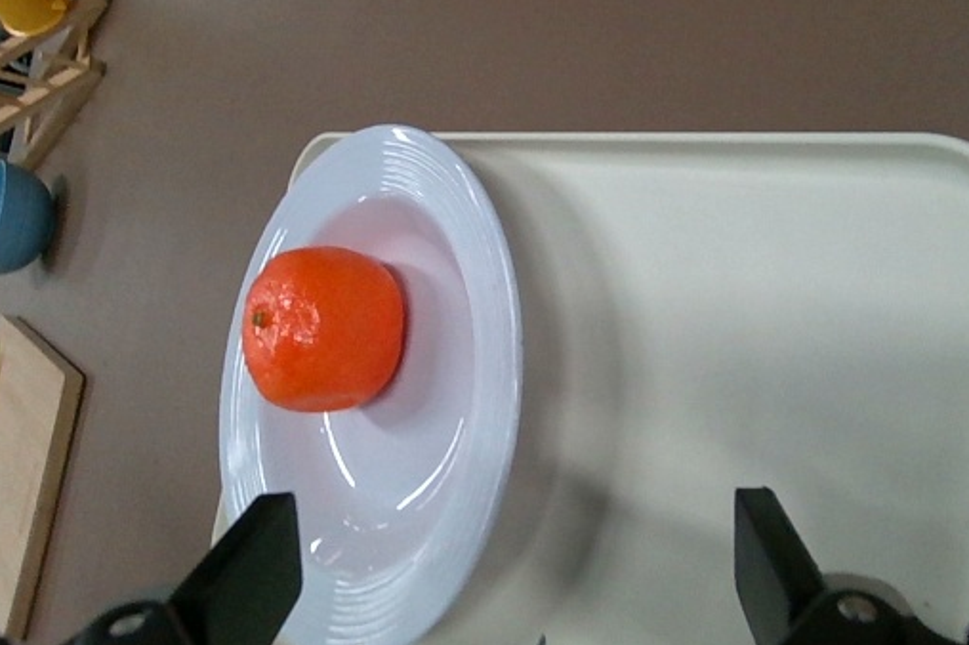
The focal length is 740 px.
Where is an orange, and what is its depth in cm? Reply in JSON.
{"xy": [323, 334], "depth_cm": 30.2}
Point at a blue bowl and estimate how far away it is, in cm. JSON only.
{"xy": [14, 224], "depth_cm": 79.0}
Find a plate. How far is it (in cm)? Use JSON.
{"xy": [395, 478], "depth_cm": 33.3}
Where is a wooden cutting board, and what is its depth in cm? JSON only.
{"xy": [4, 520], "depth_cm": 69.9}
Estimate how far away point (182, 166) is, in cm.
59.3
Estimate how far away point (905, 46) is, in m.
0.214
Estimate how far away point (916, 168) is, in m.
0.200
